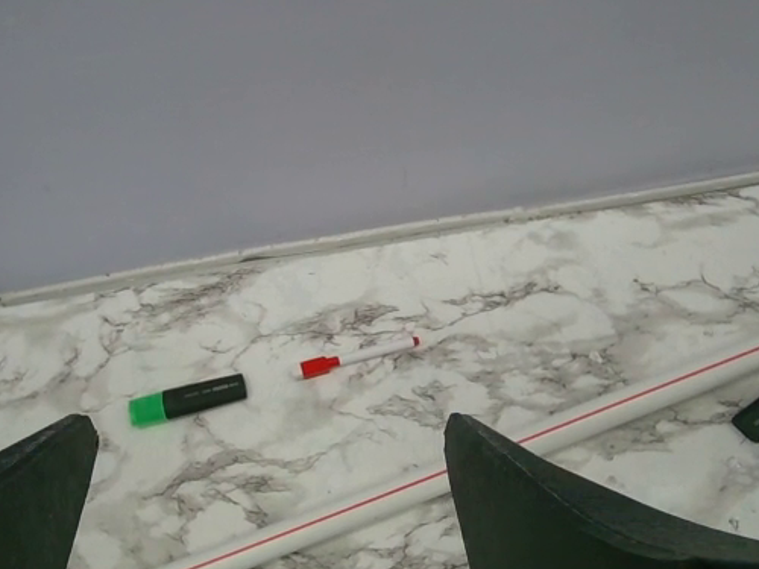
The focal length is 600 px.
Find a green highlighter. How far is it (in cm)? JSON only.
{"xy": [158, 407], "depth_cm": 52.1}
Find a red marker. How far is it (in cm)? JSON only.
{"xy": [324, 364], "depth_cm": 51.9}
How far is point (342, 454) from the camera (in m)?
0.489
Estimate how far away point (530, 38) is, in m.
0.409
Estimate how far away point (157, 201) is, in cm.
53.2
